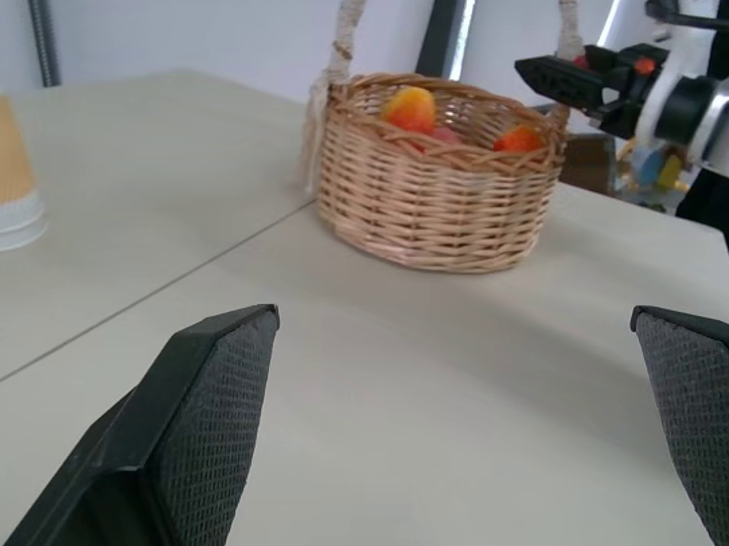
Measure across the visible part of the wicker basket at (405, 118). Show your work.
Physical span ≈ 19.5 cm
Endpoints: (315, 88), (558, 171)
Apparent span = √((558 − 315)² + (171 − 88)²) = 257 px
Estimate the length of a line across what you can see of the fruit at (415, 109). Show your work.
Physical span ≈ 4.0 cm
Endpoints: (387, 105), (434, 112)
Apparent span = √((434 − 387)² + (112 − 105)²) = 48 px
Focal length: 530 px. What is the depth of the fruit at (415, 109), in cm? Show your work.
Distance from the camera = focal length × physical span / apparent span = 530 × 4.0 / 48 = 44.2 cm
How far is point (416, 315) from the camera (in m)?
0.346
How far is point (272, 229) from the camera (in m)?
0.411
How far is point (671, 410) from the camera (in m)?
0.090
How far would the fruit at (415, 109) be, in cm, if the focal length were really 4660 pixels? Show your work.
Distance from the camera = focal length × physical span / apparent span = 4660 × 4.0 / 48 = 388.3 cm
